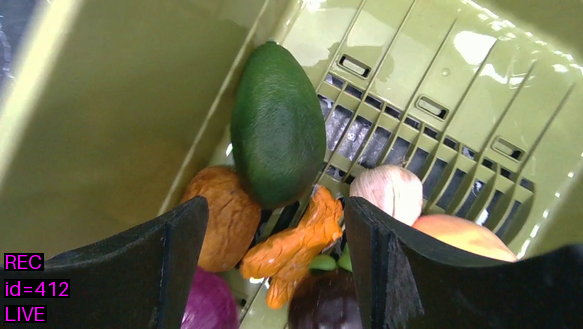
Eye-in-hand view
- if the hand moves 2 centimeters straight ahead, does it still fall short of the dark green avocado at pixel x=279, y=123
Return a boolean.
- true
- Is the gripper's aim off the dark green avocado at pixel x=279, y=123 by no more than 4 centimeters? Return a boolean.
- true
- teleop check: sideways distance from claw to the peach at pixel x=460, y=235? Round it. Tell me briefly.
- About 11 centimeters to the right, I think.
